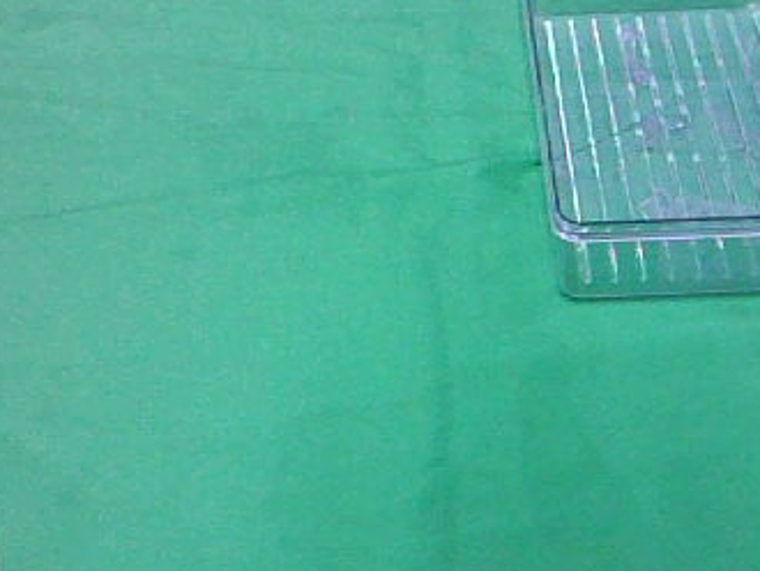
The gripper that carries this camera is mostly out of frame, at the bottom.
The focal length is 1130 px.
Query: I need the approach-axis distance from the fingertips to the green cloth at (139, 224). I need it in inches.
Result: 13.6
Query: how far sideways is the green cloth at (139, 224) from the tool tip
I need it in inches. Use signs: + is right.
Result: -4.8
